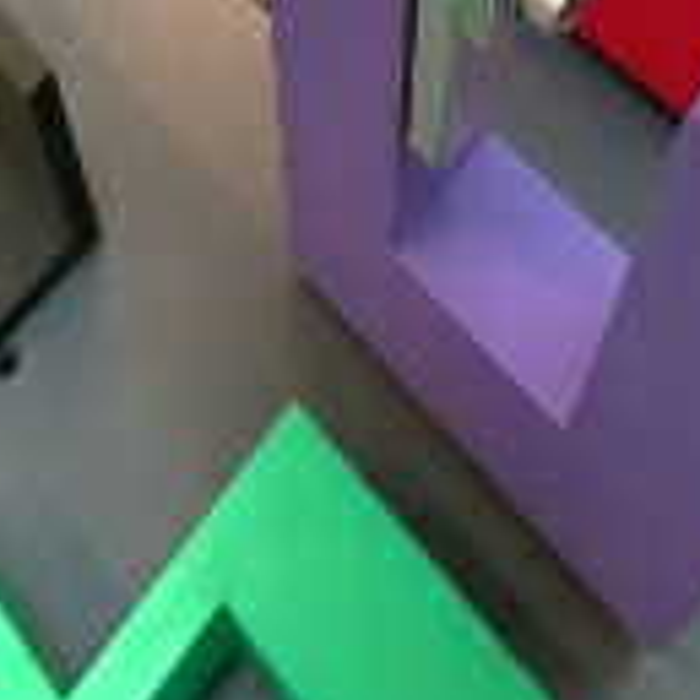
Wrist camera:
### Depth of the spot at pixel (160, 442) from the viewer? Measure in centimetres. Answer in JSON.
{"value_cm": 18.8}

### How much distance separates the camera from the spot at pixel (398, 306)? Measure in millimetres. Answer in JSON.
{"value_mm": 180}

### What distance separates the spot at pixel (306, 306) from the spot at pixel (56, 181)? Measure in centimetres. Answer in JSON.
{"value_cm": 6.0}

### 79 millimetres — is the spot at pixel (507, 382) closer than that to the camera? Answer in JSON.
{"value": false}

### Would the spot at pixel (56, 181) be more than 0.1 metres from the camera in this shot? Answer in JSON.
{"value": true}

